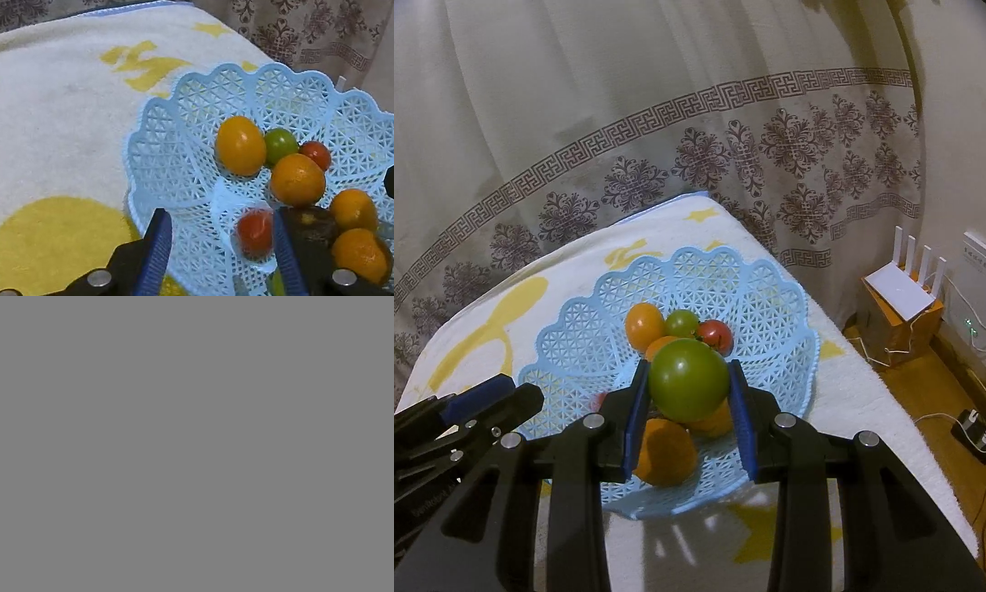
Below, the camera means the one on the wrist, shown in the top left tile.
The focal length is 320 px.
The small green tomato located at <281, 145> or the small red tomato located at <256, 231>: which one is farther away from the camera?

the small green tomato

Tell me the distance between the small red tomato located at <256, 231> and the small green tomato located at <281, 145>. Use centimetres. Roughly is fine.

8 centimetres

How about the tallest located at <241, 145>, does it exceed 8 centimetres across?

nope

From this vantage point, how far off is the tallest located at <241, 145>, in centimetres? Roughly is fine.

22 centimetres

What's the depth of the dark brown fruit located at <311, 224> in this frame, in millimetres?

184 millimetres

